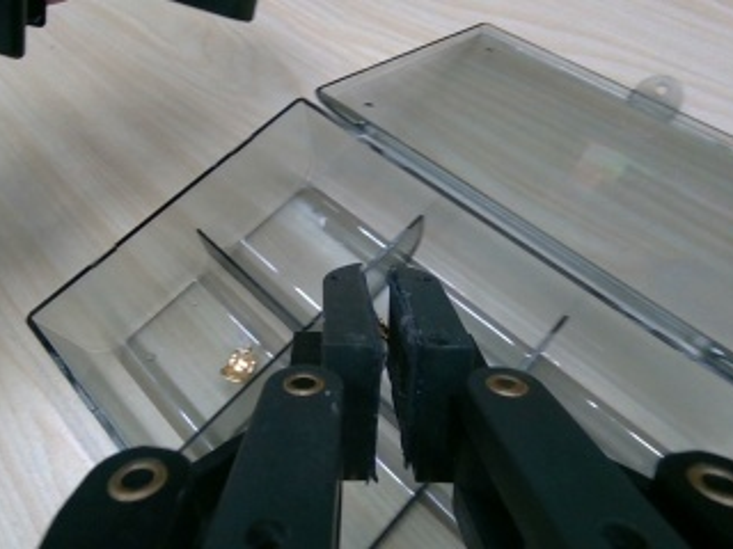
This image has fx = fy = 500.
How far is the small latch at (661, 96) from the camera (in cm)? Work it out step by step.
Physical span ~ 1.9 cm
Endpoints: (639, 85), (678, 104)
Span in pixels = sqrt((678 - 639)**2 + (104 - 85)**2) = 43 px
Distance = focal length * physical span / span in pixels = 500 * 1.9 / 43 = 22.1 cm
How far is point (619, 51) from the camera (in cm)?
24.2
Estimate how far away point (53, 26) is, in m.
0.31
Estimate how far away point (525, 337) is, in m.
0.18
